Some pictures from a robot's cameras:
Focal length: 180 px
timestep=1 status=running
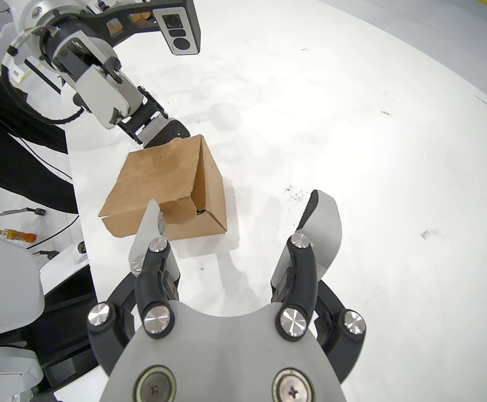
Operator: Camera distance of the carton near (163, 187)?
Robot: About 14.8 cm from the camera.
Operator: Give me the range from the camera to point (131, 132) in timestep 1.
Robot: Estimated at 20.5 cm.
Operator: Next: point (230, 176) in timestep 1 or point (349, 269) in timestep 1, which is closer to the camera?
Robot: point (349, 269) in timestep 1
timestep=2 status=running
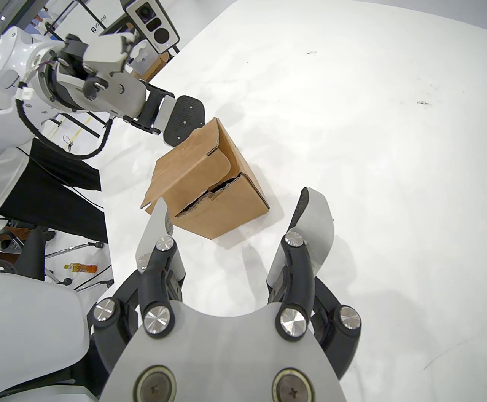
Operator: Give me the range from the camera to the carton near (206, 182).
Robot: Roughly 15.0 cm from the viewpoint.
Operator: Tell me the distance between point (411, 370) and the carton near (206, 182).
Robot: Best guess: 20.0 cm.
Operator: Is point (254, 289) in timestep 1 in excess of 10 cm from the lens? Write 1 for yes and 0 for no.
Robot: 1
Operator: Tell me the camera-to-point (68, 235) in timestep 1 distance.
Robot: That's 113.1 cm.
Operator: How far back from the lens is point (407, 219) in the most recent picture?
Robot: Point (407, 219) in the most recent picture sits about 14.1 cm away.
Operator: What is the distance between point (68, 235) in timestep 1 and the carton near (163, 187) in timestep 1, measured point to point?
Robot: Roughly 138.6 cm in a straight line.
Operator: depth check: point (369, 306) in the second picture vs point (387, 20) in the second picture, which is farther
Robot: Point (387, 20) in the second picture lies farther out.
